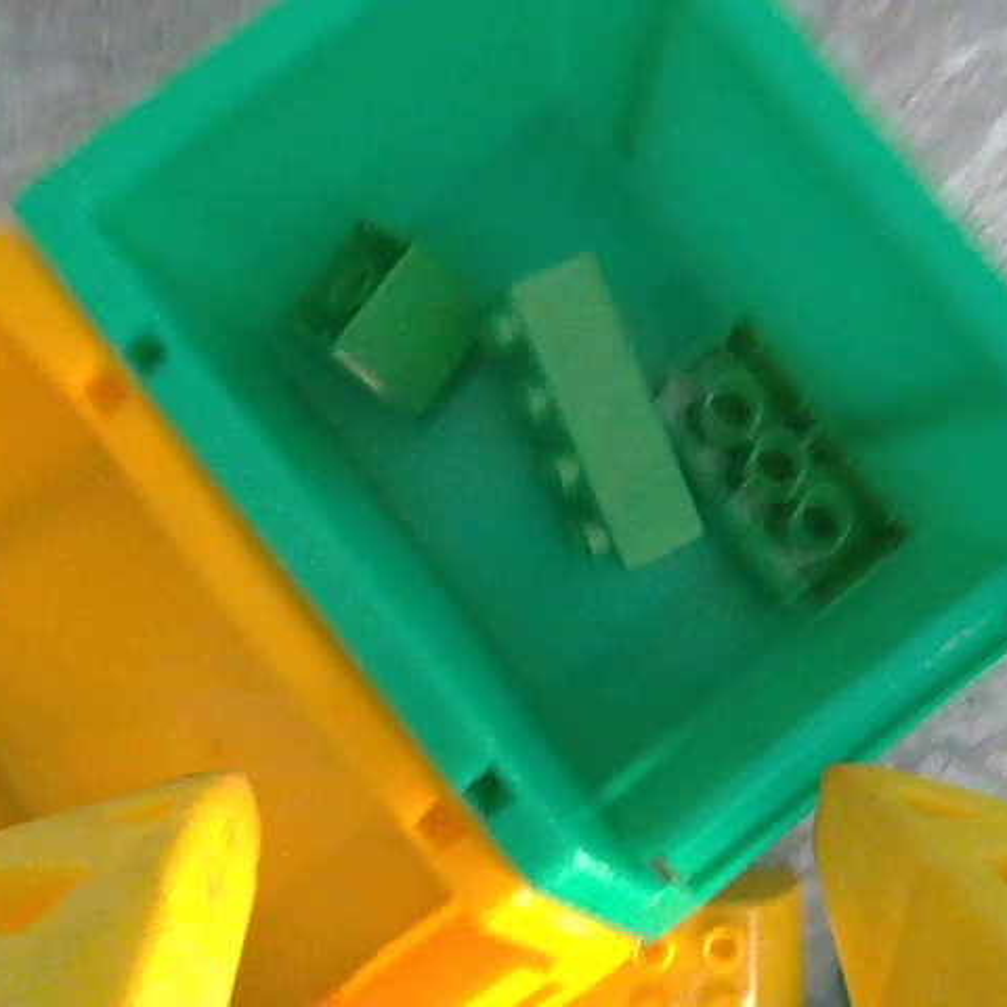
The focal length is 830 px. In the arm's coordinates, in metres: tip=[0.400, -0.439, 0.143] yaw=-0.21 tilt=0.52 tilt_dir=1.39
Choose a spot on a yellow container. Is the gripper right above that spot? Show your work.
Yellow container: pixel (95, 632)
Going straight down, the gripper lands at: (540, 701)
Gap right in the picture ≈ -0.114 m
Gap up in the picture ≈ 0.011 m
Picture right, in the arm's axes = (cos(yaw), sin(yaw)) = (cos(-0.21), sin(-0.21)) = (0.978, -0.208)
Picture up, in the arm's axes = (-sin(yaw), cos(yaw)) = (0.208, 0.978)
Move = gap right × picture right + gap up × picture up = -0.114 × (0.978, -0.208) + 0.011 × (0.208, 0.978) = (-0.109, 0.034) m
Goal = tip + move = (0.400, -0.439) + (-0.109, 0.034) = (0.291, -0.405) m
Length of the move = √((-0.109)² + 0.034²) = 0.114 m
Lined up (within 0.02 m)? 0.114 ≥ 0.02, so no
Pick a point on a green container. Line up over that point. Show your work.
Green container: pixel (890, 695)
Going straight down, the gripper lands at: (540, 701)
Gap right in the picture ≈ 0.069 m
Gap up in the picture ≈ 0.001 m
Picture right, in the arm's axes = (cos(yaw), sin(yaw)) = (cos(-0.21), sin(-0.21)) = (0.978, -0.208)
Picture up, in the arm's axes = (-sin(yaw), cos(yaw)) = (0.208, 0.978)
Move = gap right × picture right + gap up × picture up = 0.069 × (0.978, -0.208) + 0.001 × (0.208, 0.978) = (0.068, -0.013) m
Goal = tip + move = (0.400, -0.439) + (0.068, -0.013) = (0.468, -0.452) m
Length of the move = √(0.068² + (-0.013)²) = 0.069 m
Lined up already (within 0.02 m)? 0.069 ≥ 0.02, so no
